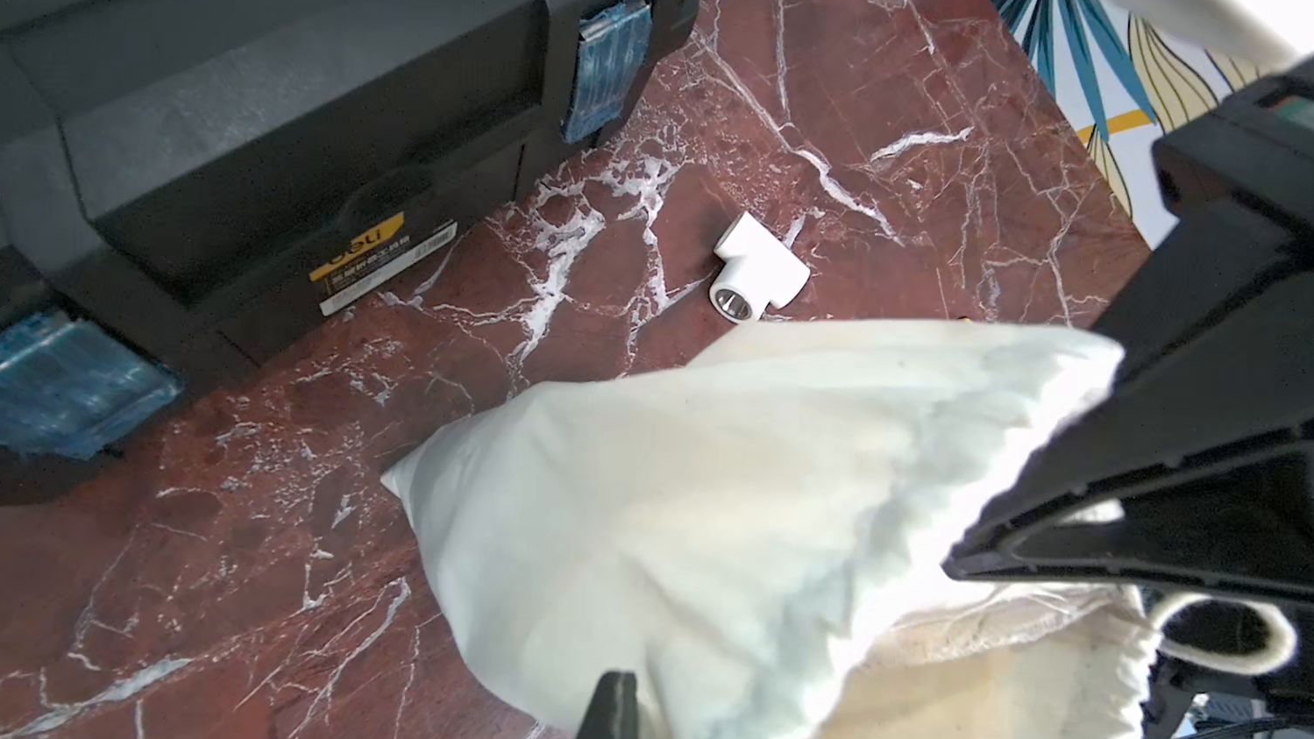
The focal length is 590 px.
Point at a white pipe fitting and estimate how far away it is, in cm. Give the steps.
Position in the image: (765, 275)
Edge pixels: (719, 310), (780, 241)
Size in the image = sqrt((780 - 719)**2 + (310 - 241)**2) = 92 px
True size ~ 6.1 cm
Distance from the camera = focal length * true size / size in the image = 590 * 6.1 / 92 = 39.1 cm
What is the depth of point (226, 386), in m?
0.31
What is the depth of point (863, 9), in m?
0.54
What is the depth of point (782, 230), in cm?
45.3
